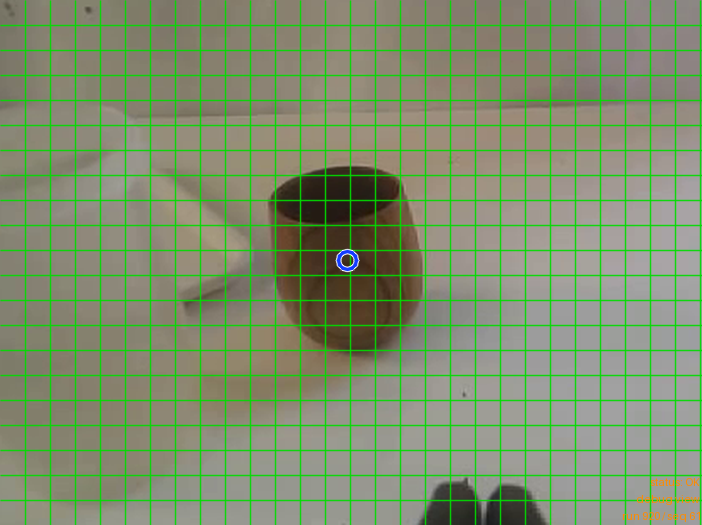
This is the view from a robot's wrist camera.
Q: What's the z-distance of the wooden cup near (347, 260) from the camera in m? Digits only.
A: 0.421
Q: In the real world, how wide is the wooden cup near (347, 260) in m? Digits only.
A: 0.079
